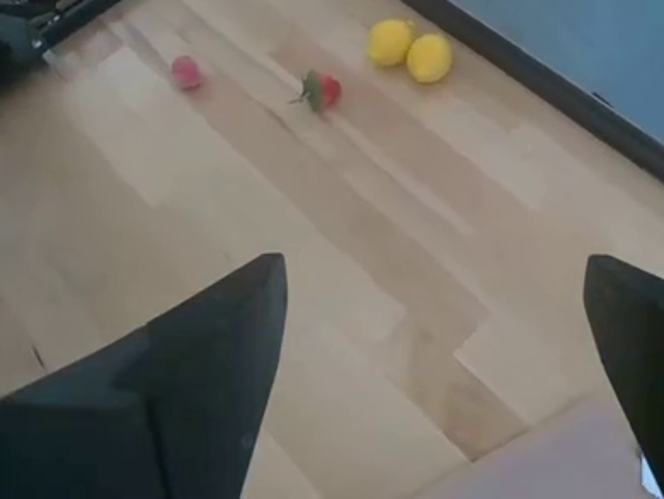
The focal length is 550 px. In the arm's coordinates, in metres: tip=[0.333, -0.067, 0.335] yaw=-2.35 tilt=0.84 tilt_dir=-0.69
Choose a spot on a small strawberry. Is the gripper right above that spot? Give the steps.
Small strawberry: pixel (322, 91)
Going straight down, the gripper lands at: (458, 426)
Error right in the image ≈ -0.115 m
Error up in the image ≈ 0.298 m
Image right, in the arm's axes = (cos(yaw), sin(yaw)) = (cos(-2.35), sin(-2.35)) = (-0.703, -0.711)
Image up, in the arm's axes = (-sin(yaw), cos(yaw)) = (0.711, -0.703)
Move = error right · image right + error up · image up = -0.115 · (-0.703, -0.711) + 0.298 · (0.711, -0.703) = (0.293, -0.128) m
New position = tip + move = (0.333, -0.067) + (0.293, -0.128) = (0.626, -0.195) m
Length of the move = √(0.293² + (-0.128)²) = 0.320 m
Lined up (within 0.02 m)? 0.320 ≥ 0.02, so no
